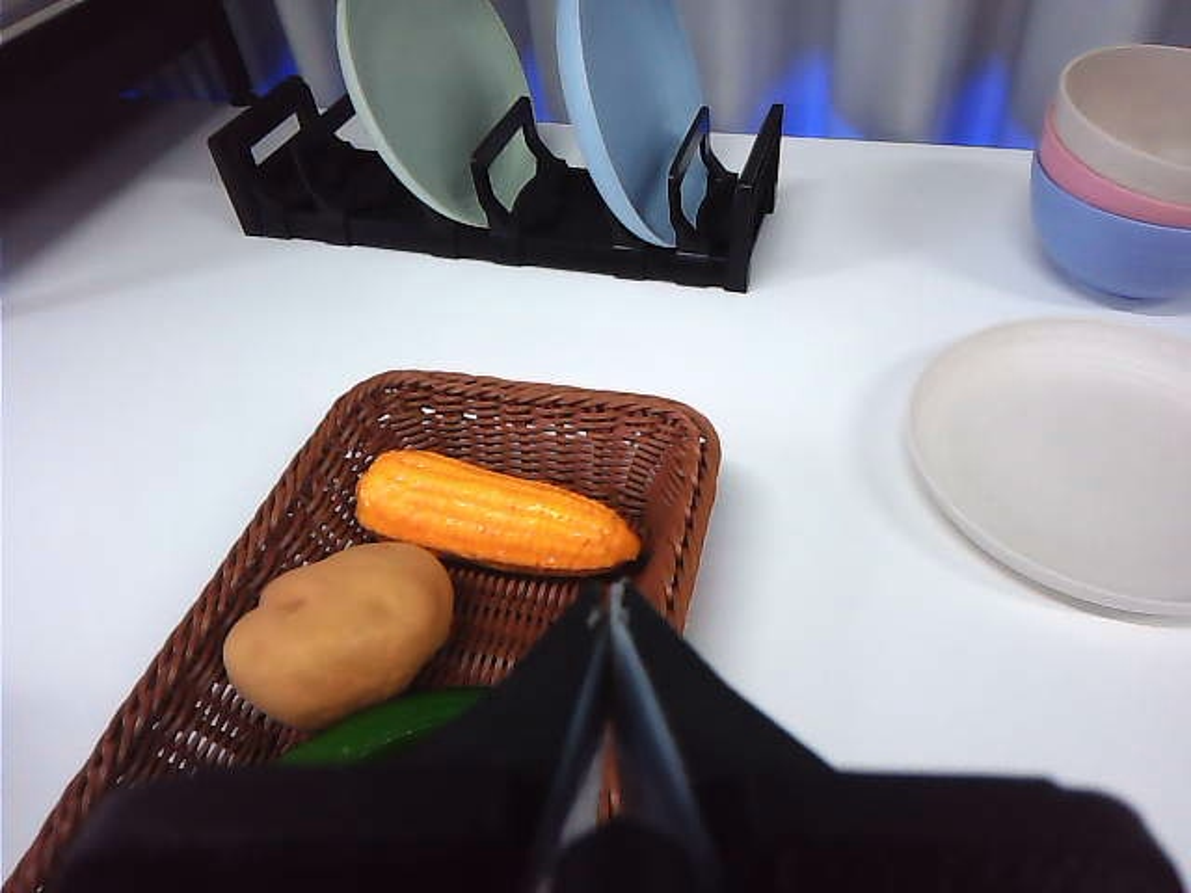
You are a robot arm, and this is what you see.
Question: If you swept your gaze across the photo from one side edge to the other, which edge, right or left, should you start from to reach the white plate at <1070, 456> as late as possible?
1) left
2) right
Answer: 1) left

Question: Which half of the photo should I crop off to remove the dark green cucumber at <382, 728>, right or left?
1) left
2) right
Answer: 1) left

